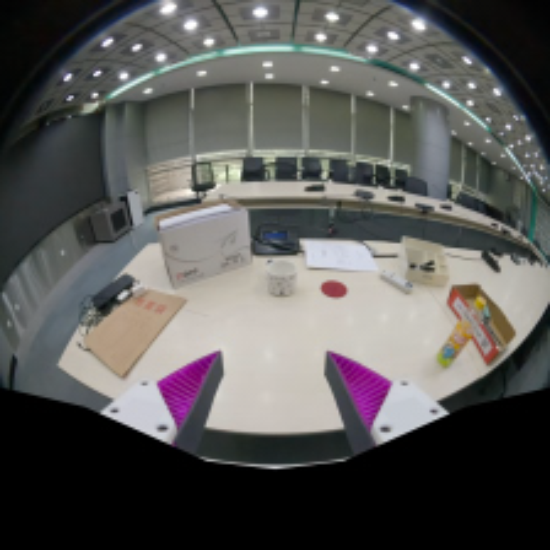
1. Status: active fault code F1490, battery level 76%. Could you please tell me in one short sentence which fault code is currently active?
The active fault code is F1490.
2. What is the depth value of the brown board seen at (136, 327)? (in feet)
1.8 ft
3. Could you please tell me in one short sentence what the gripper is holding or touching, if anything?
The gripper isn't holding or touching anything.
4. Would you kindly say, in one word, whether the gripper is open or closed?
Open
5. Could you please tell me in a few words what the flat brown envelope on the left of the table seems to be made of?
Brown paper
